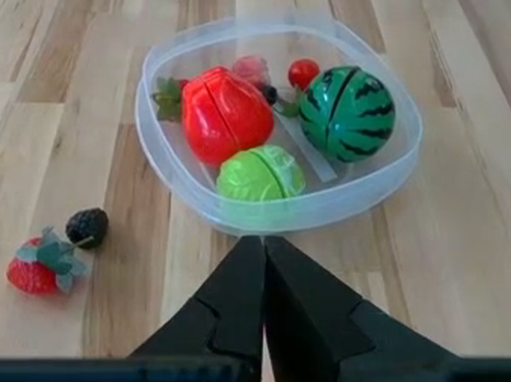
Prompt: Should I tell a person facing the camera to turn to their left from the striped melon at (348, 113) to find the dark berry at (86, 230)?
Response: No.

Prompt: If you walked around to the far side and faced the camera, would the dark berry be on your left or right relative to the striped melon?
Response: Right.

